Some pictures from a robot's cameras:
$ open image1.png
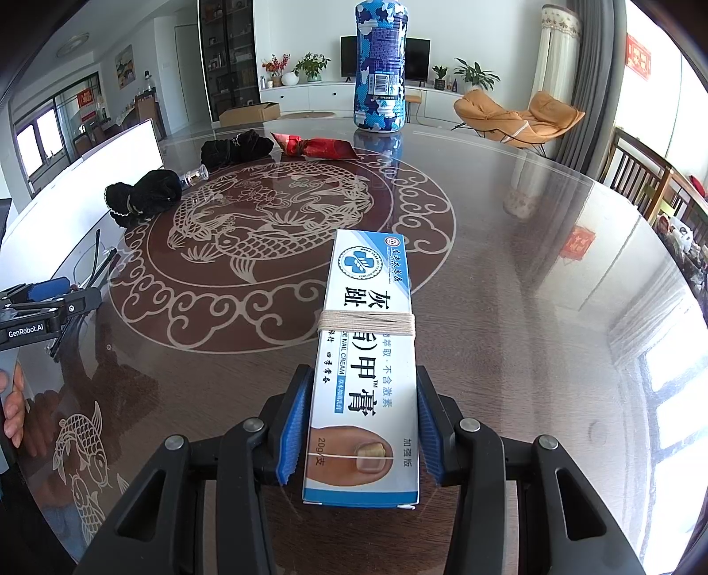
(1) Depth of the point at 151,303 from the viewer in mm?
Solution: approx. 162 mm
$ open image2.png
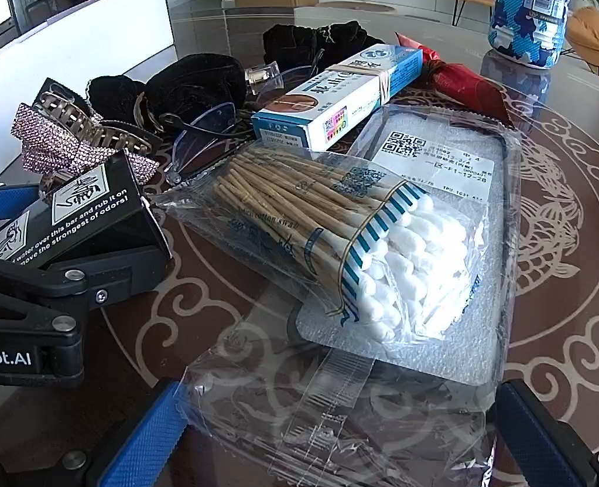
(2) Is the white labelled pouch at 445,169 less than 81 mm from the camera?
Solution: no
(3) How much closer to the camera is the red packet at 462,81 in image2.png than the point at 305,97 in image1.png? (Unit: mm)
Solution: 1993 mm
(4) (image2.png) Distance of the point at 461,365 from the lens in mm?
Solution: approx. 111 mm
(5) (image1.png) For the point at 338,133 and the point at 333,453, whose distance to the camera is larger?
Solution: the point at 338,133
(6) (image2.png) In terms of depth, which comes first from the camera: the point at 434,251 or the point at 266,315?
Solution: the point at 434,251
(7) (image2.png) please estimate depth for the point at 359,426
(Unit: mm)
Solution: approx. 104 mm
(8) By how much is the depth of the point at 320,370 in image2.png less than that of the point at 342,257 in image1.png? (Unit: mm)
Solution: 24 mm
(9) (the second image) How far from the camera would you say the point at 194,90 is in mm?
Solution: approx. 199 mm
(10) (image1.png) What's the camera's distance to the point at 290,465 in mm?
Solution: approx. 71 mm
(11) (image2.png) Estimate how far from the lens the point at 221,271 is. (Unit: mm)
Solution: approx. 152 mm
